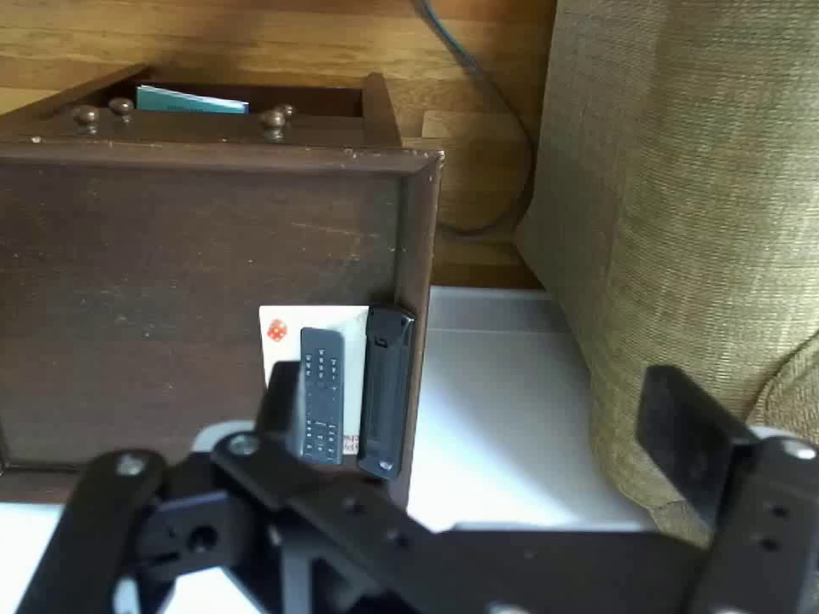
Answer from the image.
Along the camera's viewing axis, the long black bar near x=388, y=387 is 63.1 cm out.
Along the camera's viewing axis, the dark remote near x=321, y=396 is 64.7 cm out.
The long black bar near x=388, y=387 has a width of 4.7 cm.
